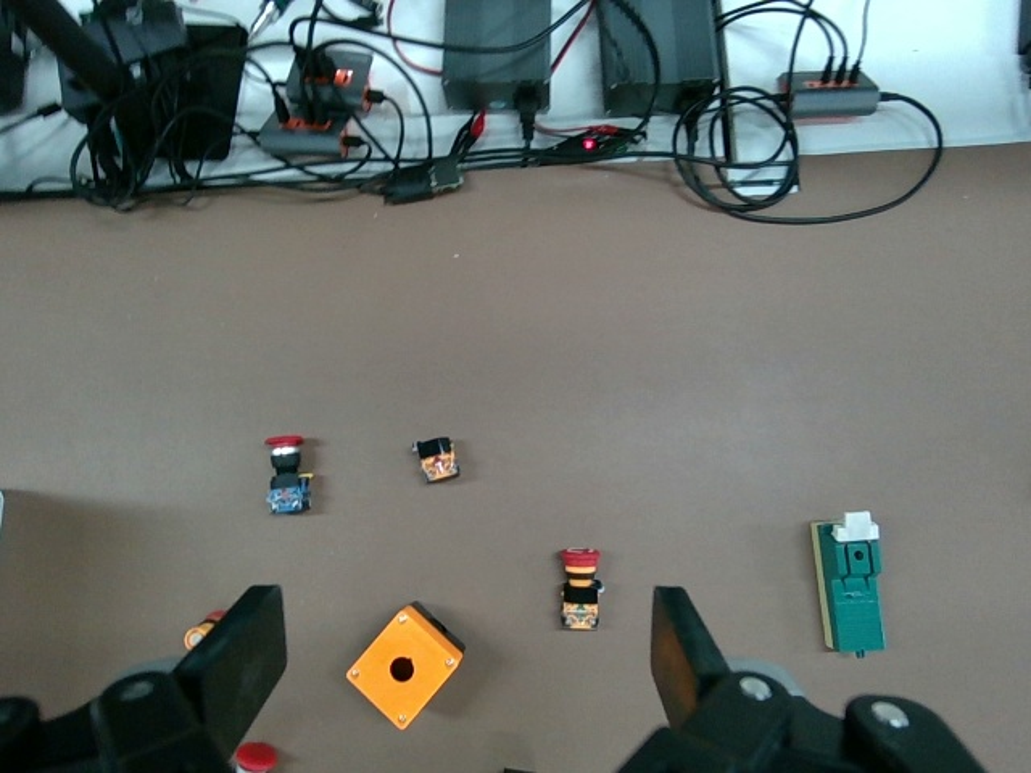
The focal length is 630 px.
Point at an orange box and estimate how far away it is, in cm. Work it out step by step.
Location: (409, 661)
Opposite edges: (376, 637), (437, 690)
Size in pixels = sqrt((437 - 376)^2 + (690 - 637)^2) = 81 px
Physical size ≈ 7.2 cm
Distance from the camera = focal length * physical size / size in pixels = 630 * 7.2 / 81 = 56.0 cm
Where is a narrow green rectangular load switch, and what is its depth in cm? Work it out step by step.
Location: (846, 546)
Opposite edges: (843, 519), (860, 655)
Size in pixels = sqrt((860 - 843)^2 + (655 - 519)^2) = 137 px
Physical size ≈ 12.9 cm
Distance from the camera = focal length * physical size / size in pixels = 630 * 12.9 / 137 = 59.3 cm
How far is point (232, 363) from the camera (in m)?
0.680
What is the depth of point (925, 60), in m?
0.718
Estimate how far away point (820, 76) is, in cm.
68.6
